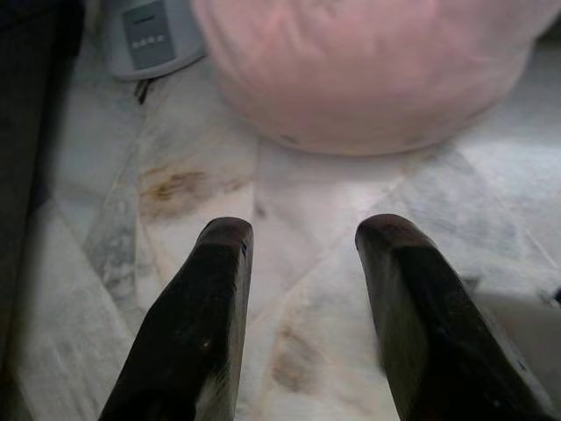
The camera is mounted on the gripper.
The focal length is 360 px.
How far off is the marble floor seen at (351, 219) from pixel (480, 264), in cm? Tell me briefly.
23 centimetres or so.
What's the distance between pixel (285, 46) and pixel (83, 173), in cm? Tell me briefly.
Around 62 centimetres.
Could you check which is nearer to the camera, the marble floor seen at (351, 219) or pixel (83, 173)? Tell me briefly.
The marble floor seen at (351, 219), it seems.
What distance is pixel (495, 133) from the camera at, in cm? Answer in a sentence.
Its depth is about 60 centimetres.
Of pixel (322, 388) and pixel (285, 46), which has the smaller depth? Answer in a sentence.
Pretty sure it's pixel (285, 46).
